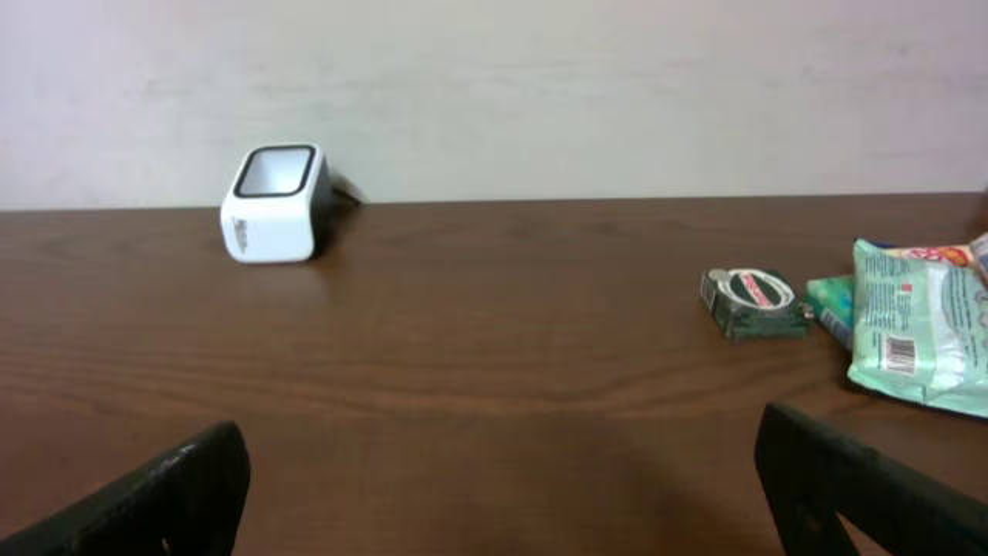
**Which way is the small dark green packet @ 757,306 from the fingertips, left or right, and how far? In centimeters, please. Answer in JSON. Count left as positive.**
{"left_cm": -19.6}

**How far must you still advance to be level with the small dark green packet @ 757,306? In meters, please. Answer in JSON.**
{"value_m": 0.256}

